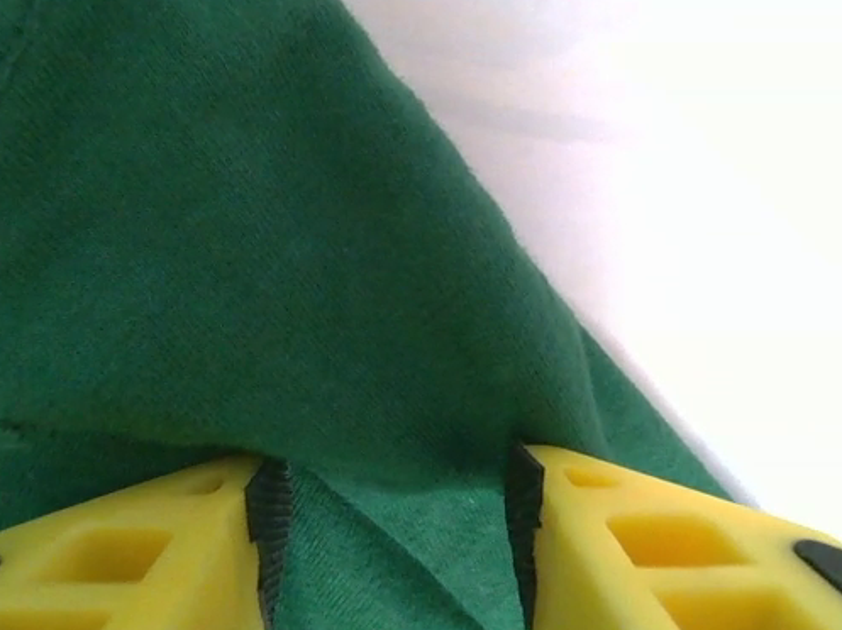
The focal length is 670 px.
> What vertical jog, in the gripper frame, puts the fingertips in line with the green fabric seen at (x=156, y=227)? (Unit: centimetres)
Up: 3.8 centimetres
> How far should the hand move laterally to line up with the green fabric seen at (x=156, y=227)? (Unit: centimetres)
Left: 2.9 centimetres
